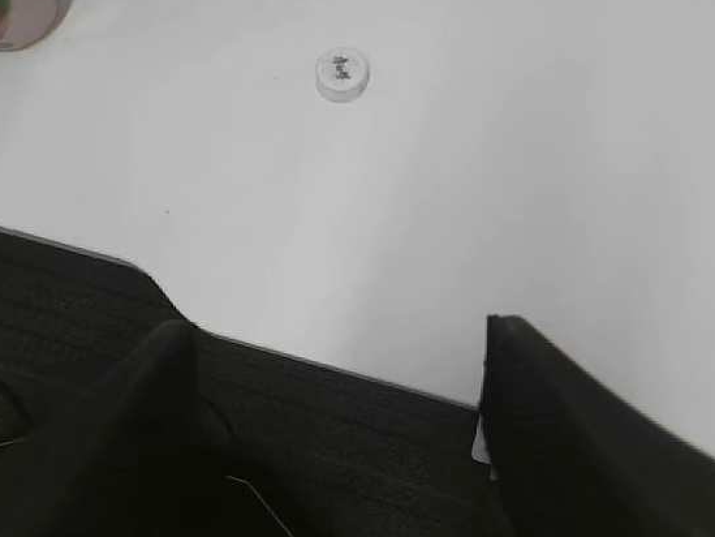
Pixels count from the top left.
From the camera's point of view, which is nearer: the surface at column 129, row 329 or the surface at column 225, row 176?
surface at column 225, row 176
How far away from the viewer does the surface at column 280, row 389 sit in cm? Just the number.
115.1
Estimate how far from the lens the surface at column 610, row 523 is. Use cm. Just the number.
7.2
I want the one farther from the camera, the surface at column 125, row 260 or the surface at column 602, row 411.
surface at column 125, row 260
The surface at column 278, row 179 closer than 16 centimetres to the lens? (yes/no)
no
